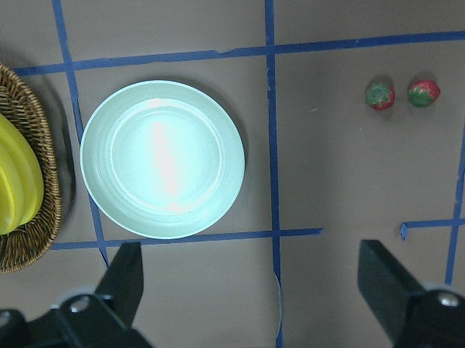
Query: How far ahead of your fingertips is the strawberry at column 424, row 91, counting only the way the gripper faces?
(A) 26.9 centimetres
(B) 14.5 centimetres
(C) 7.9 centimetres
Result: (A) 26.9 centimetres
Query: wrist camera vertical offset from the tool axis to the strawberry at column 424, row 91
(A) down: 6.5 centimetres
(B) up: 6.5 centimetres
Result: (B) up: 6.5 centimetres
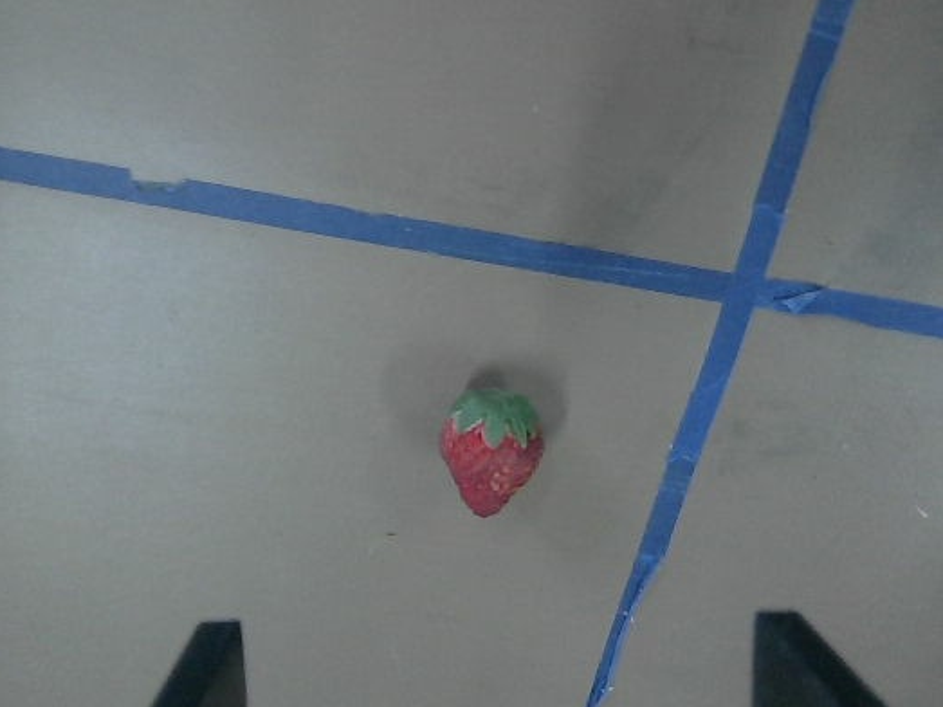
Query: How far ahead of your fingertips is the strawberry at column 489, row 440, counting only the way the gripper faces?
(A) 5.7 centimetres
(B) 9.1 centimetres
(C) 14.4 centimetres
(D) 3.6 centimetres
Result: (B) 9.1 centimetres
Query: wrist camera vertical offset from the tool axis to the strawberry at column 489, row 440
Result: Up: 1.7 centimetres
